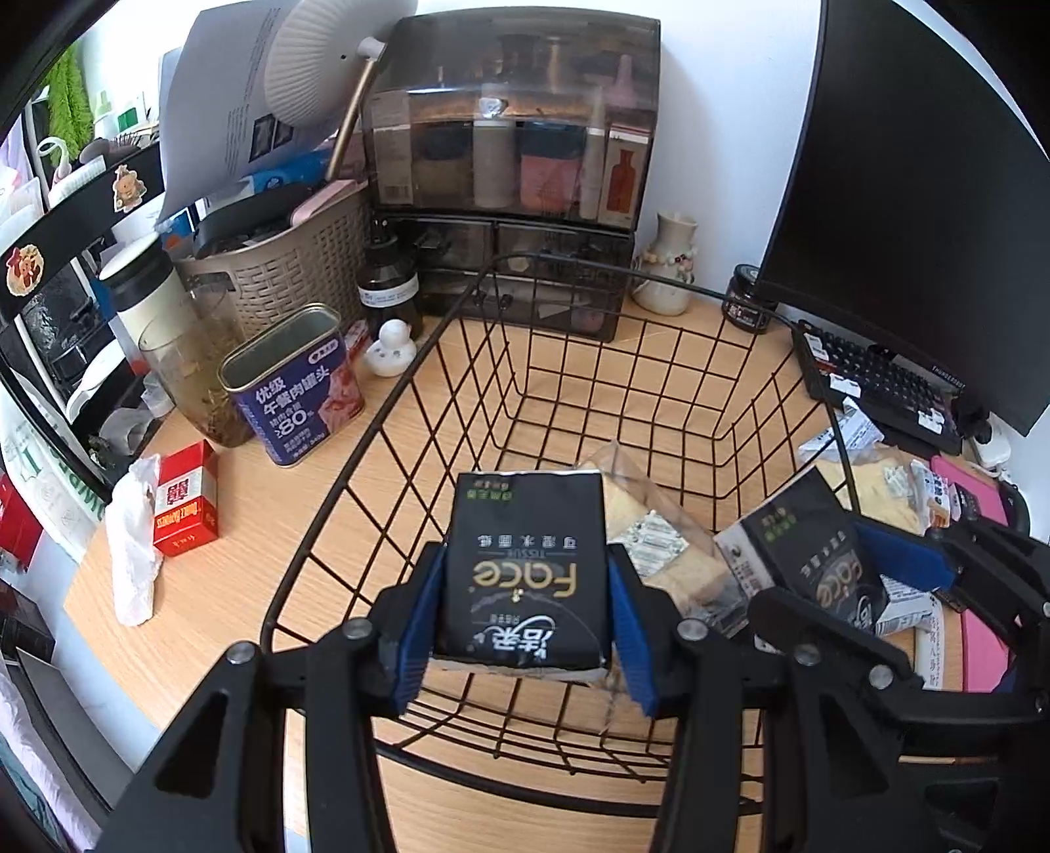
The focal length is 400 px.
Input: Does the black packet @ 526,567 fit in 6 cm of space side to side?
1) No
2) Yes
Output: 2
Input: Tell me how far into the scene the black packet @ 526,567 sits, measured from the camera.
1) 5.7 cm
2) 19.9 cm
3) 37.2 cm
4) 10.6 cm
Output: 4
